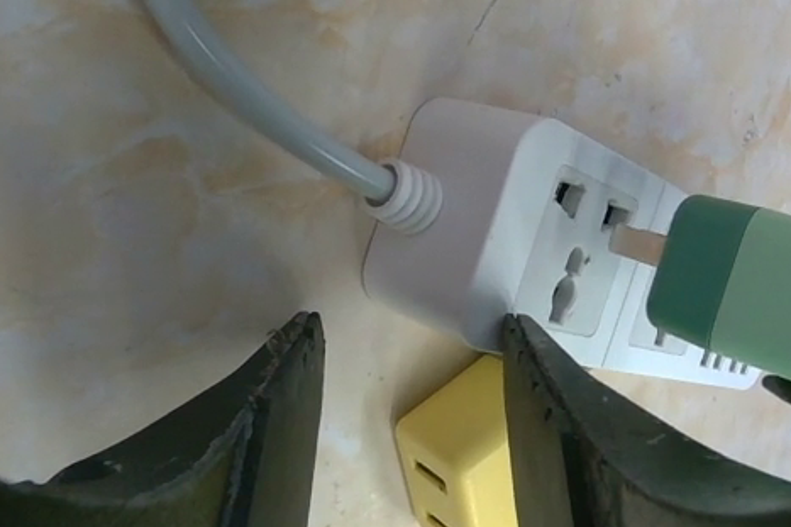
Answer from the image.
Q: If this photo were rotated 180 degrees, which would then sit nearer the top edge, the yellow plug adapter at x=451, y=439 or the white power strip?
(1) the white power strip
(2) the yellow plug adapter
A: 2
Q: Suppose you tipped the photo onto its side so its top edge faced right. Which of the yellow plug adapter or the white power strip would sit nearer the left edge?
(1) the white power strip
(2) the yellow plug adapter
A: 2
